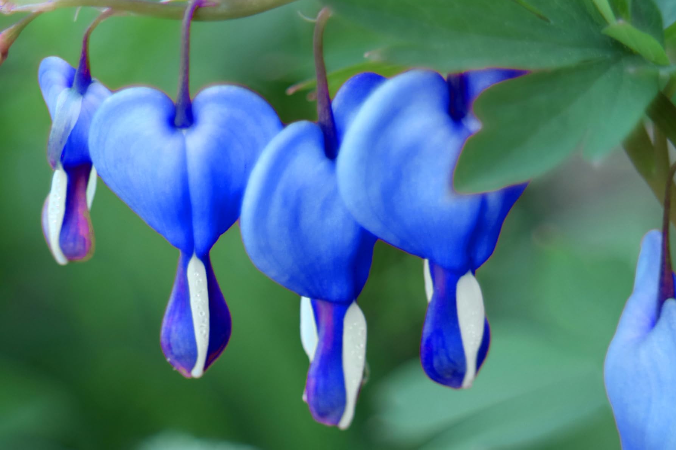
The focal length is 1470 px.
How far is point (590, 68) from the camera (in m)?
0.167
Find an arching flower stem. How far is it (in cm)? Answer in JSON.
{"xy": [665, 240], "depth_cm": 17.4}
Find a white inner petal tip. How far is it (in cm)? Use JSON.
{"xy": [199, 312], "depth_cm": 18.0}
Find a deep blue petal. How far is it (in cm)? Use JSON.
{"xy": [418, 175], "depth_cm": 16.8}
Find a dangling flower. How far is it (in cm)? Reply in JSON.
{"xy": [314, 242], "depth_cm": 17.2}
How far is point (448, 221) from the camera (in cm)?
16.7
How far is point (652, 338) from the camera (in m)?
0.170
